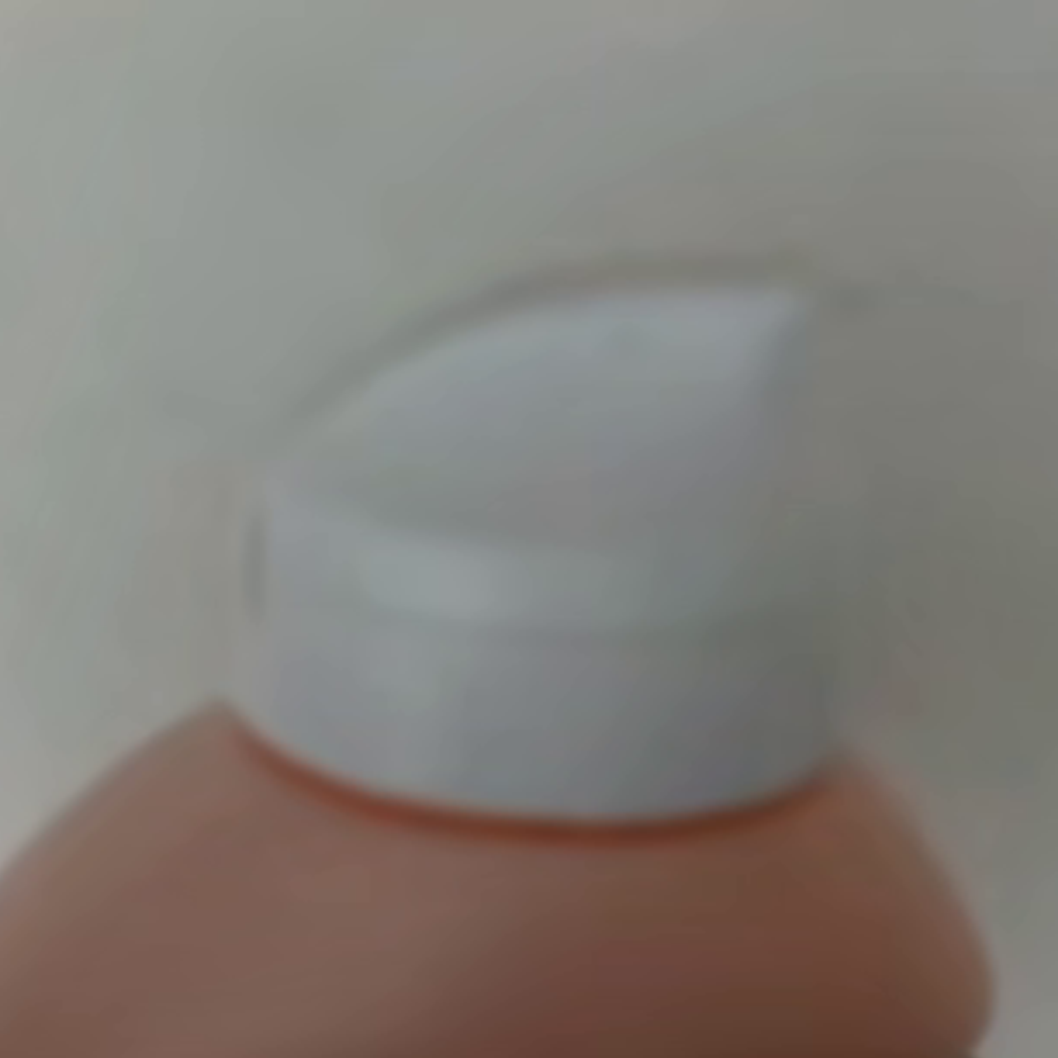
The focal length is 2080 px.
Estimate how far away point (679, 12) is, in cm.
14.5
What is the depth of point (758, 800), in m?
0.158
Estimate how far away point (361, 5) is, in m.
0.147
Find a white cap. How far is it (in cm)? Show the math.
Position in the image: (544, 575)
Endpoints: (254, 573), (813, 545)
Apparent span = sqrt((813 - 254)**2 + (573 - 545)**2) = 560 px
Physical span ~ 4.2 cm
Depth = focal length * physical span / apparent span = 2080 * 4.2 / 560 = 15.6 cm
